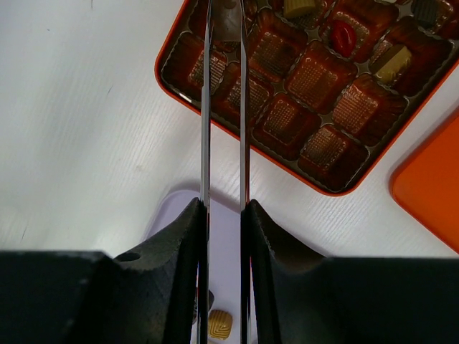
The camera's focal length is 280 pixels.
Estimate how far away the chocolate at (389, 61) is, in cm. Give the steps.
True size ≈ 1.9 cm
Edges: (383, 55), (400, 72)
Size in pixels = √((400 - 383)² + (72 - 55)²) = 24 px
Depth = focal length × true size / size in pixels = 280 × 1.9 / 24 = 22.2 cm
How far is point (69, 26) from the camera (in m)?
0.276
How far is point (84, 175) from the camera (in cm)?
31.4
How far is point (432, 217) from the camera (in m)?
0.261
